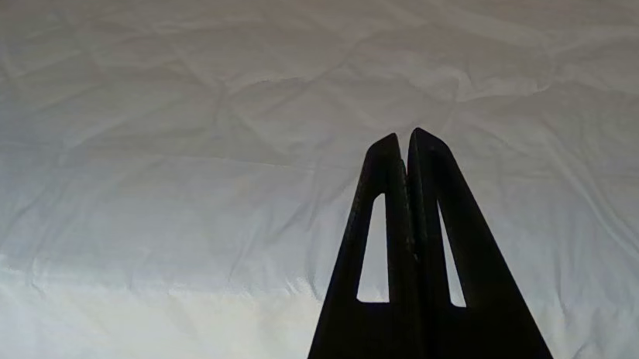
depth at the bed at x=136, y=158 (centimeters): 60.0
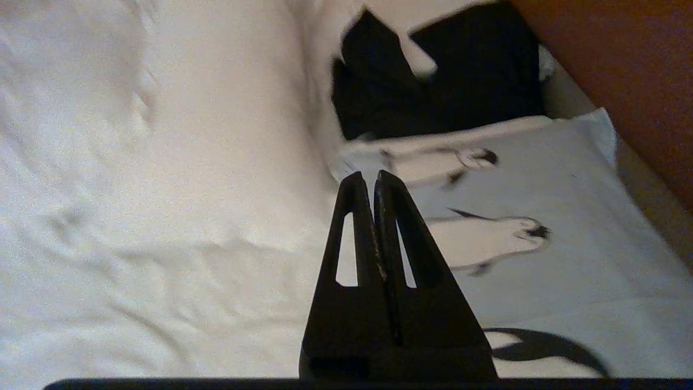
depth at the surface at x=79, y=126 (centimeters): 63.7
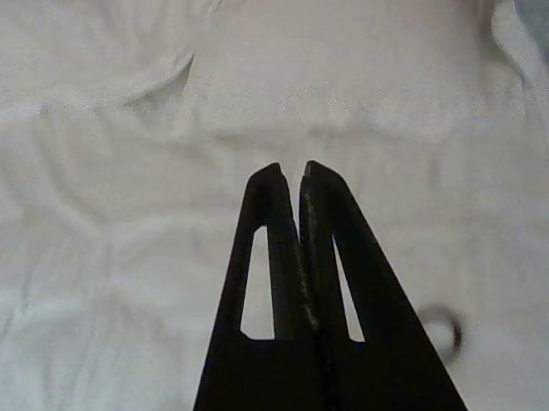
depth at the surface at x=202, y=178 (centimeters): 79.0
